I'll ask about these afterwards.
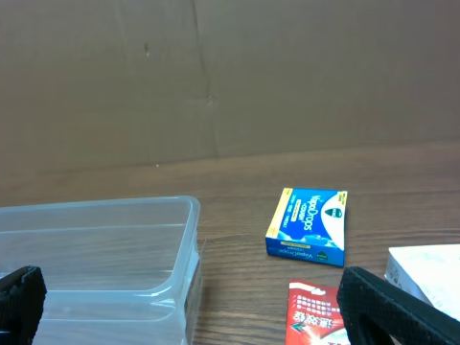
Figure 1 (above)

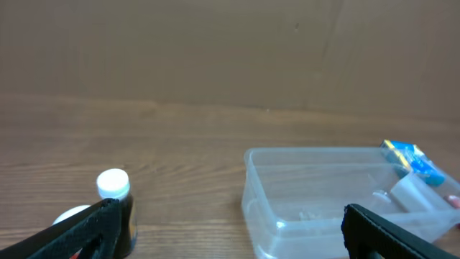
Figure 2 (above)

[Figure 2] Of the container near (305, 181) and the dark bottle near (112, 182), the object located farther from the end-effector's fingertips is the container.
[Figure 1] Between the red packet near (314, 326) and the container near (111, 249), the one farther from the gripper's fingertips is the container.
